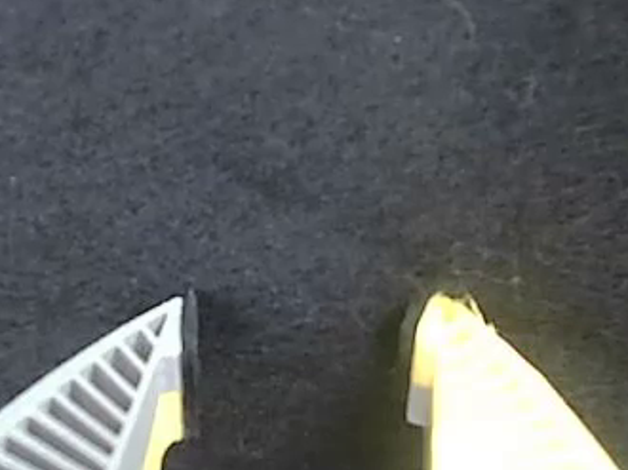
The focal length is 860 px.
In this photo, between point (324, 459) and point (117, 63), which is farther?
point (324, 459)

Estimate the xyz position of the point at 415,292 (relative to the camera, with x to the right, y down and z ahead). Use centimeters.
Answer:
(1.8, 1.0, 15.8)

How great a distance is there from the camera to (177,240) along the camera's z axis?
0.512 ft

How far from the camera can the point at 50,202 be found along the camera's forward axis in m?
0.154

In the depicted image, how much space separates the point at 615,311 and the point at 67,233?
0.100 m

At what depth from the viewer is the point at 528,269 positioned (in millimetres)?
155

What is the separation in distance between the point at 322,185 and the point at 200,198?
0.072 ft

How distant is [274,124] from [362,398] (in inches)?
2.24

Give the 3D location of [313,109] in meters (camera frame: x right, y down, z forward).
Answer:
(0.000, -0.021, 0.146)

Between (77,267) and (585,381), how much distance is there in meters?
0.097

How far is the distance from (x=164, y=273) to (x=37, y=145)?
3.3 centimetres

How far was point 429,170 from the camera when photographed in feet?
0.488

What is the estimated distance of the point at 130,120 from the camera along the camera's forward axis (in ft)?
0.484

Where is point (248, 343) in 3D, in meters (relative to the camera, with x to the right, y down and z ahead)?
(-0.013, 0.021, 0.164)

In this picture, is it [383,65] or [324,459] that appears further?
[324,459]

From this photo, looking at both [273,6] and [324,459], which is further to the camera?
[324,459]

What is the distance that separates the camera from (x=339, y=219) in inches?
6.03

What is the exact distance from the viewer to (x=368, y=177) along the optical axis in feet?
0.491

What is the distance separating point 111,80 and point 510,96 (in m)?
0.067

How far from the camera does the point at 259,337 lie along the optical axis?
0.535 ft

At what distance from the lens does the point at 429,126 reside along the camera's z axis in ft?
0.478
